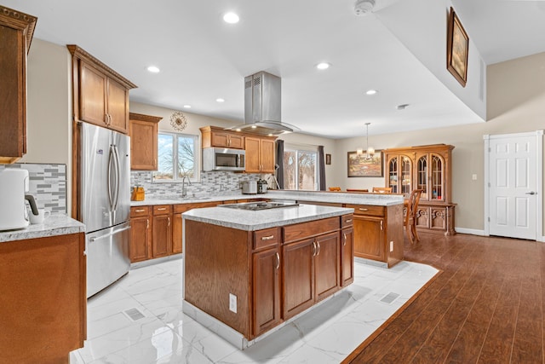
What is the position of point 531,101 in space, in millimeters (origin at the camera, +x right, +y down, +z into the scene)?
(4905, -1514, 5309)

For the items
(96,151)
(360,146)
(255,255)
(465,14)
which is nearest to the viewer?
(255,255)

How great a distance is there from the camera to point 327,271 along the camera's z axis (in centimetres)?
256

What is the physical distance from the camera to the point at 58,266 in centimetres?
166

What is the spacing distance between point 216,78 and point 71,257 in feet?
8.56

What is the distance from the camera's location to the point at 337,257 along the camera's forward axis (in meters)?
2.69

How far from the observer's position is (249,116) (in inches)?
138

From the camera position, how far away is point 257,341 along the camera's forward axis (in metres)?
2.00

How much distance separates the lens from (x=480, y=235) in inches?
231

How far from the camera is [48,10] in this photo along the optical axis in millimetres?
2143

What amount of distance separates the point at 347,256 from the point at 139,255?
8.78 ft

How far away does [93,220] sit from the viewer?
2.79 m

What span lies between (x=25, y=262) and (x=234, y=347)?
136cm

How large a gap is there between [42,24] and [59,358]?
252 cm

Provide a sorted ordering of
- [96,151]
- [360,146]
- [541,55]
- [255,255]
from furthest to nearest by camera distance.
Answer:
[360,146]
[541,55]
[96,151]
[255,255]

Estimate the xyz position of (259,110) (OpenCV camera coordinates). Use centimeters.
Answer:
(-16, -86, 338)

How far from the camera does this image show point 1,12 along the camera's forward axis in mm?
1580

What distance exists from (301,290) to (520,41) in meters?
5.80

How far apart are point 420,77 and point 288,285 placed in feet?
9.57

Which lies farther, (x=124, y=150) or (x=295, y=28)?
(x=124, y=150)

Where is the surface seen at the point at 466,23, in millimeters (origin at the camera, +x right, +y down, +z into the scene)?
(2972, -2430, 4305)

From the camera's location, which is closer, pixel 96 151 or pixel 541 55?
pixel 96 151
